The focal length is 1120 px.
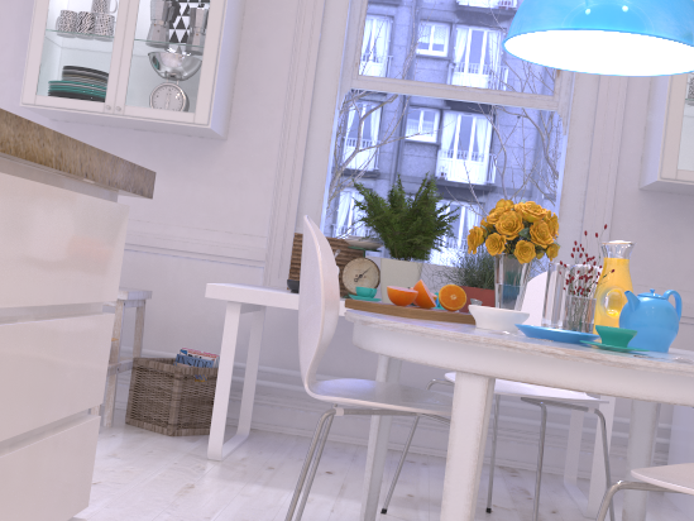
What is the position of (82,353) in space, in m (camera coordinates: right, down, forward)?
(-0.37, 0.13, 1.55)

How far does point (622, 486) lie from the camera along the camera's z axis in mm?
1922

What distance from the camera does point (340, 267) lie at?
4.60 meters

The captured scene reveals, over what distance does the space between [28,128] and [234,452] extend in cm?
311

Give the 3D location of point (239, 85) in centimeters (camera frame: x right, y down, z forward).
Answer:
(-48, -78, 496)

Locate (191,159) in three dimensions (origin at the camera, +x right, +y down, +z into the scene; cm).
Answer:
(-69, -45, 497)

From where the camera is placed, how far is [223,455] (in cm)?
404

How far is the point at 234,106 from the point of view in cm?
496

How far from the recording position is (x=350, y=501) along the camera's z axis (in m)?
3.61

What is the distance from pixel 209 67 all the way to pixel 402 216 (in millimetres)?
1038

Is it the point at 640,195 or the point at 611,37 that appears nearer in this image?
the point at 611,37

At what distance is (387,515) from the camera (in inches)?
137

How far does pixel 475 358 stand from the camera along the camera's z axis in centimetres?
228

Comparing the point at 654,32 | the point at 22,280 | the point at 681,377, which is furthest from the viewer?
the point at 654,32

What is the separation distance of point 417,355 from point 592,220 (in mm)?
2651

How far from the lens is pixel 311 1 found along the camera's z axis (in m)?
4.94

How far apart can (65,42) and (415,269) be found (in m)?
1.75

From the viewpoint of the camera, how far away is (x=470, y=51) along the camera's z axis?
5038 mm

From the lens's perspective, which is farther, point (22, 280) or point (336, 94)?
point (336, 94)

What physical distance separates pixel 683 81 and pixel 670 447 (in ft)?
4.77

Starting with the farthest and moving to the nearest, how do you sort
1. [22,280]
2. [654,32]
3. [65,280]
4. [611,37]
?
[611,37], [654,32], [65,280], [22,280]

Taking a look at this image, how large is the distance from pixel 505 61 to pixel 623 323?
2.52m

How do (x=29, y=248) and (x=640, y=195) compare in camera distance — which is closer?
(x=29, y=248)
